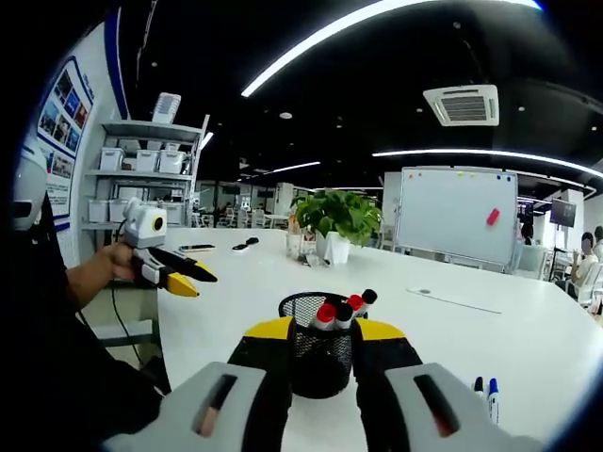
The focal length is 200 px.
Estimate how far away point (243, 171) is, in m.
5.72
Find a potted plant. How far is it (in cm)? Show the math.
Location: (342, 218)
Endpoints: (322, 190), (356, 244)
Size in the image = √((356 − 322)² + (244 − 190)²) = 64 px
Real size ≈ 25.0 cm
Distance from the camera = focal length × real size / size in the image = 200 × 25.0 / 64 = 78.1 cm
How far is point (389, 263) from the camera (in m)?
0.88
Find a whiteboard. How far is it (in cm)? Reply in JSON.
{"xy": [447, 207], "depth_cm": 113.4}
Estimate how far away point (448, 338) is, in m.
0.26
